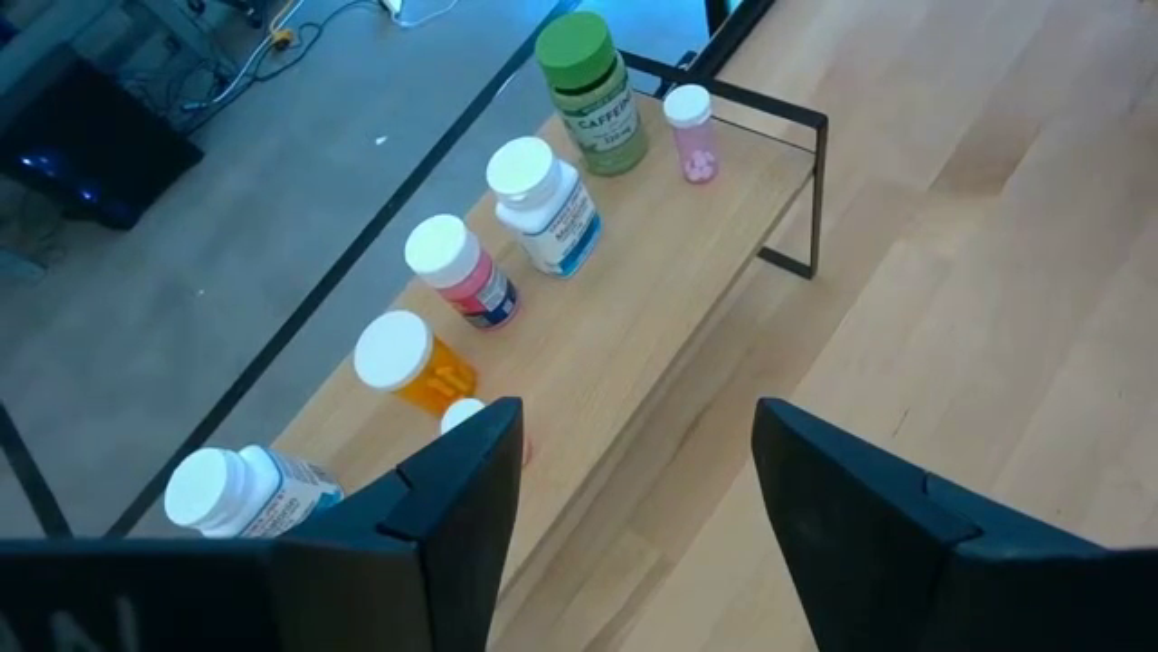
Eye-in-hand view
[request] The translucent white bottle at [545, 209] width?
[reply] Maybe 5.0 centimeters.
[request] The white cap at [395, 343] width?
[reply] Maybe 4.5 centimeters.
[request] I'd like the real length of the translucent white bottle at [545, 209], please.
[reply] That's around 8.8 centimeters.
